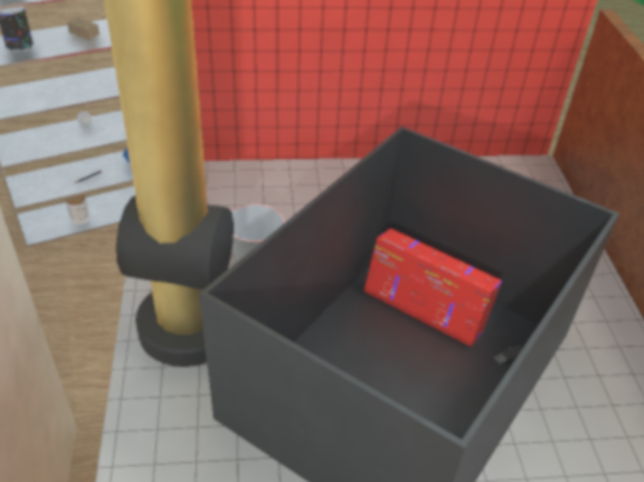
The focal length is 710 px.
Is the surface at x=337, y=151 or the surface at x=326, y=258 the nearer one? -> The surface at x=326, y=258.
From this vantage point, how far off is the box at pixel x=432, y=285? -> Approx. 95.3 cm.
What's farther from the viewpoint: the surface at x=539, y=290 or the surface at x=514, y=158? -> The surface at x=514, y=158.
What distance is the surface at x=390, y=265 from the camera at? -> Approx. 98.1 cm.
